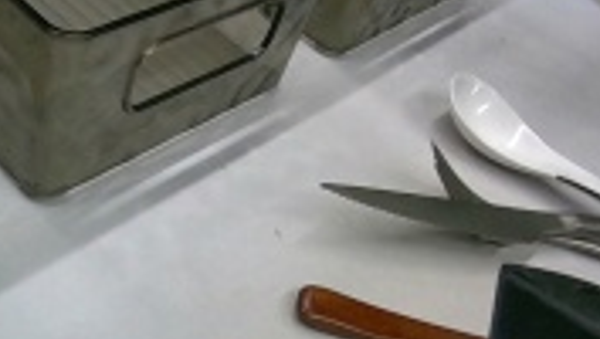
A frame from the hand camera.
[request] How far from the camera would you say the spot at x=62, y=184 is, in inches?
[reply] I'd say 10.5in.
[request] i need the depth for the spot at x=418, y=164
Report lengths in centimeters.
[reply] Somewhere near 36.4cm.
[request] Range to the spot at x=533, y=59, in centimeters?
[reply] Roughly 47.4cm from the viewpoint.
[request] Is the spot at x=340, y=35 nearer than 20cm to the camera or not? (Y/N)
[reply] N
